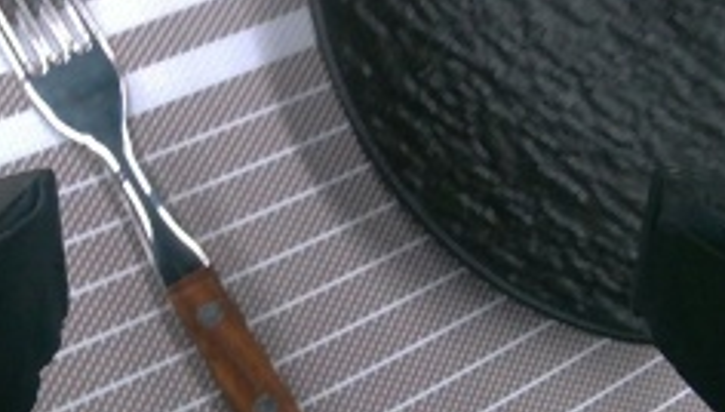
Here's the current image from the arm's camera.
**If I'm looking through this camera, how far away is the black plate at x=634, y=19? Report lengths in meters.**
0.210 m

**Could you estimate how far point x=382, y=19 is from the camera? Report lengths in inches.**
7.0 in

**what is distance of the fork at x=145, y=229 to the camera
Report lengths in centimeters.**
17.0 cm

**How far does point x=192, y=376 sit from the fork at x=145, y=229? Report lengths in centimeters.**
4.0 cm

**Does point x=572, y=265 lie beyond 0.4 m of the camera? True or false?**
false

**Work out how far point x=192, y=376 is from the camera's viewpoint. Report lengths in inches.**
6.8 in

